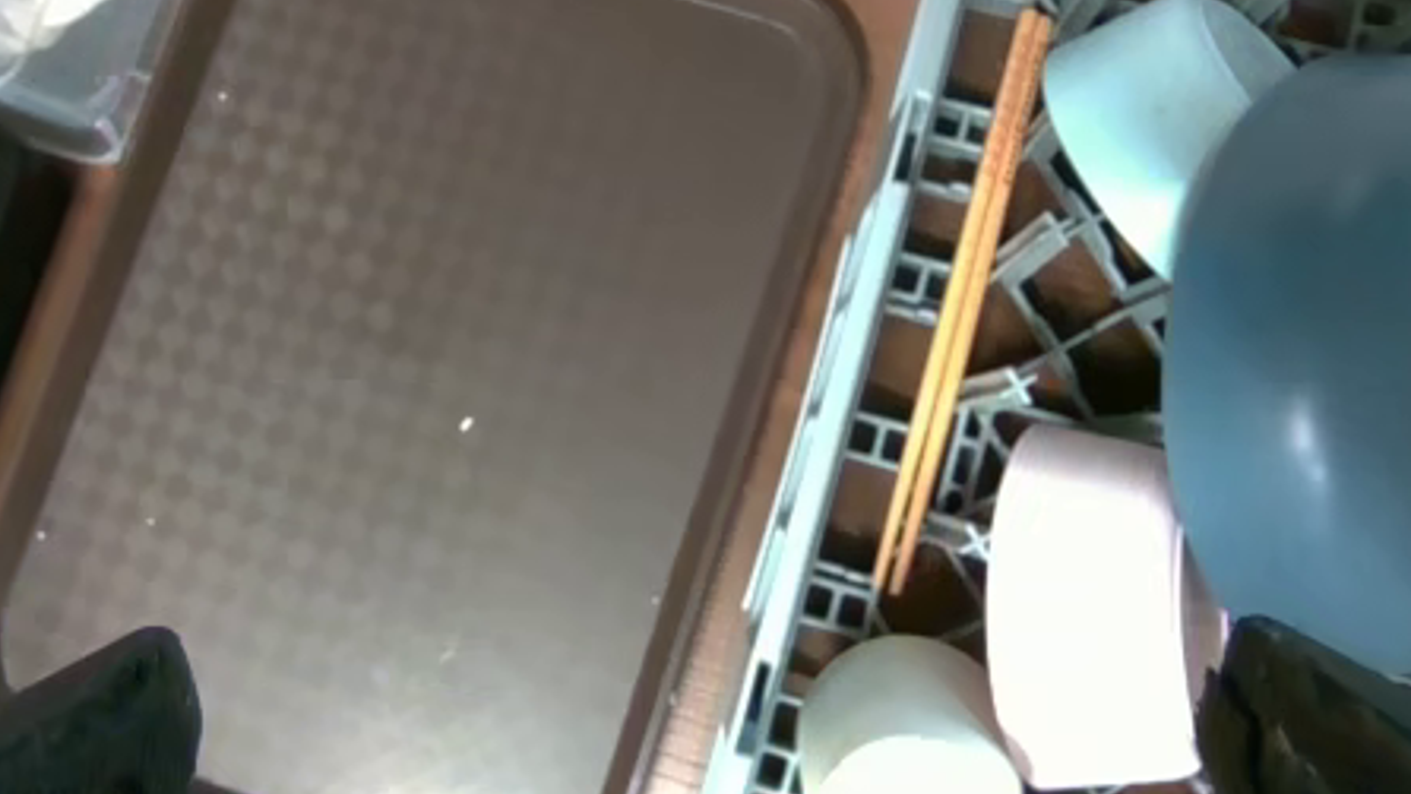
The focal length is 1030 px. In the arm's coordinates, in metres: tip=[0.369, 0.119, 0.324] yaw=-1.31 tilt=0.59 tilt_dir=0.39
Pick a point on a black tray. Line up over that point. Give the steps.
Black tray: pixel (393, 431)
Going straight down, the gripper lands at: (753, 552)
Gap right in the image ≈ -0.153 m
Gap up in the image ≈ 0.048 m
Image right, in the arm's axes = (cos(yaw), sin(yaw)) = (cos(-1.31), sin(-1.31)) = (0.258, -0.966)
Image up, in the arm's axes = (-sin(yaw), cos(yaw)) = (0.966, 0.258)
Move = gap right · image right + gap up · image up = -0.153 · (0.258, -0.966) + 0.048 · (0.966, 0.258) = (0.007, 0.160) m
Goal = tip + move = (0.369, 0.119) + (0.007, 0.160) = (0.376, 0.279) m
Distance to move = √(0.007² + 0.160²) = 0.160 m
Already lined up (within 0.02 m)? 0.160 ≥ 0.02, so no
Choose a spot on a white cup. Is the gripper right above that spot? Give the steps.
White cup: pixel (1159, 77)
Going straight down, the gripper lands at: (753, 552)
Gap right in the image ≈ 0.130 m
Gap up in the image ≈ 0.152 m
Image right, in the arm's axes = (cos(yaw), sin(yaw)) = (cos(-1.31), sin(-1.31)) = (0.258, -0.966)
Image up, in the arm's axes = (-sin(yaw), cos(yaw)) = (0.966, 0.258)
Move = gap right · image right + gap up · image up = 0.130 · (0.258, -0.966) + 0.152 · (0.966, 0.258) = (0.180, -0.086) m
Goal = tip + move = (0.369, 0.119) + (0.180, -0.086) = (0.549, 0.033) m
Distance to move = √(0.180² + (-0.086)²) = 0.199 m
Lined up (within 0.02 m)? 0.199 ≥ 0.02, so no
